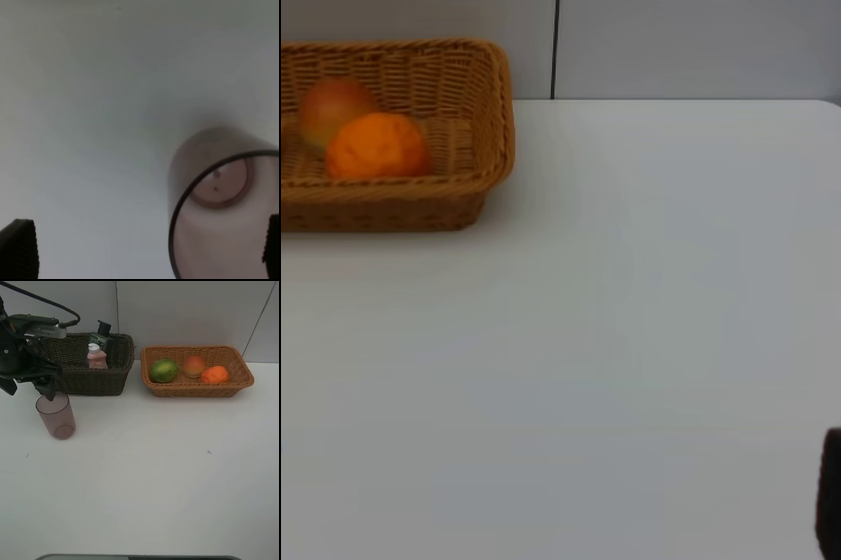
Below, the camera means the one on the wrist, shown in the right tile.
Query: If the end effector travels 20 cm straight along where it's pointed, does it stop short of the orange-tan basket @ (310, 208)?
Result: yes
Query: Is the orange-tan basket @ (310, 208) found on the right side of the jaws from the camera's view?
Result: no
